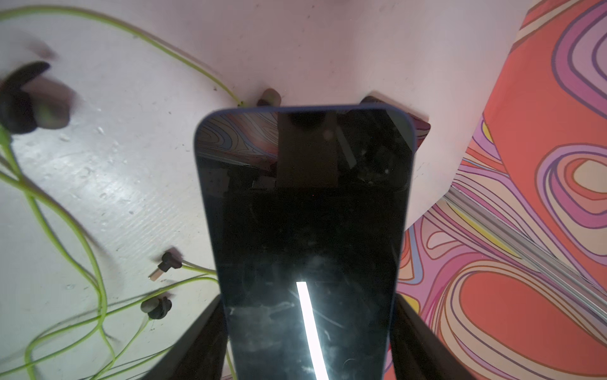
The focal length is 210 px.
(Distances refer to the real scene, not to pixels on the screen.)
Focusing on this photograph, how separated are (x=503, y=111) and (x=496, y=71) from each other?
12.3 cm

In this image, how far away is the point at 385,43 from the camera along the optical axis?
0.162 m

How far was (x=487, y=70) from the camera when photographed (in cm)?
29.2

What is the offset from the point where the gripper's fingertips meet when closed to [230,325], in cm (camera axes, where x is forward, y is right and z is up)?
(0.3, -3.4, -1.0)

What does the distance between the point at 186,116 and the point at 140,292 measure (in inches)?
5.84

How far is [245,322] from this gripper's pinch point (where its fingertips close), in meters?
0.028

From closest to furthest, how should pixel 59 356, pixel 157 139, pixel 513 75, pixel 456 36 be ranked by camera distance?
pixel 157 139 → pixel 59 356 → pixel 456 36 → pixel 513 75

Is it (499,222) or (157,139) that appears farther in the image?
(499,222)

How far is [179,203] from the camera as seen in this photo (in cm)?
14.4

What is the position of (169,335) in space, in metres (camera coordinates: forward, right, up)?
(0.236, -0.150, -0.155)

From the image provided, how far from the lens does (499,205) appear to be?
54.3 cm

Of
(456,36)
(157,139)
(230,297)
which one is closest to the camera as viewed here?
(230,297)

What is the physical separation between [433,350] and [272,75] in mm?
139

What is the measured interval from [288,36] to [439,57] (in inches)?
6.96

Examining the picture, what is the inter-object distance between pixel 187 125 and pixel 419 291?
2.204ft

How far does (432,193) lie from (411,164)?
0.541 metres

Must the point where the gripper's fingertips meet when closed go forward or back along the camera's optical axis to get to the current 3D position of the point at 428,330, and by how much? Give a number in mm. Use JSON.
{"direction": "back", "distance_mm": 23}

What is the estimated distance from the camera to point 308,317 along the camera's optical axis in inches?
3.73

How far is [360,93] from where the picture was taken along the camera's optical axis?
179 mm

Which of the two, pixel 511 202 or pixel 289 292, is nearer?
pixel 289 292

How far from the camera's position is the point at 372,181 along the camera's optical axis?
0.073 metres

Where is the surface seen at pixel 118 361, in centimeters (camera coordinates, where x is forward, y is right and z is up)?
(21.1, -18.5, -16.3)

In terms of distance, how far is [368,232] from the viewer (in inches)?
3.13

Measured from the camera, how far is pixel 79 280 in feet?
0.447

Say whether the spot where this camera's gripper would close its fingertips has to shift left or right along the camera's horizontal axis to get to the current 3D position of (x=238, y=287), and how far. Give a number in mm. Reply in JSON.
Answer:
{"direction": "left", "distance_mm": 28}

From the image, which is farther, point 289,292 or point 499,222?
point 499,222

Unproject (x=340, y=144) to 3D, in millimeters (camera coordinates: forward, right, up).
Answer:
(71, 12, 13)
